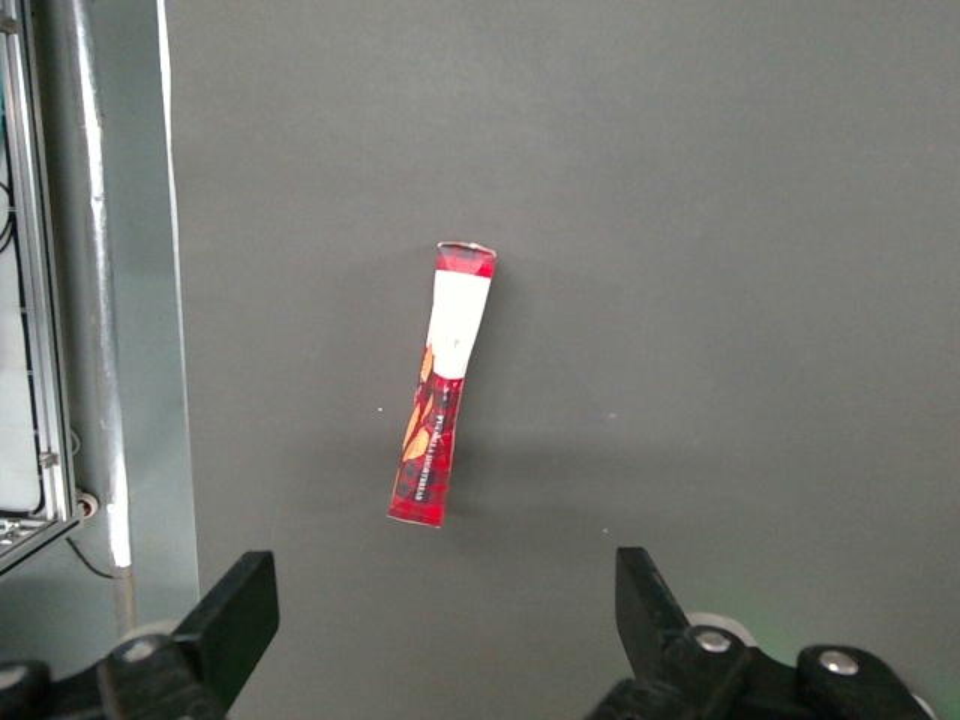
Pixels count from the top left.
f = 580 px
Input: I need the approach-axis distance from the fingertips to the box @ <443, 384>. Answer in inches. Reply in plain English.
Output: The gripper's remaining advance to be level with the box @ <443, 384> is 10.0 inches.
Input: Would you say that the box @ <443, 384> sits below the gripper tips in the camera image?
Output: No.
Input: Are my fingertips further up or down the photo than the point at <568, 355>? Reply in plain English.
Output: In the photo, the fingertips appear further down.
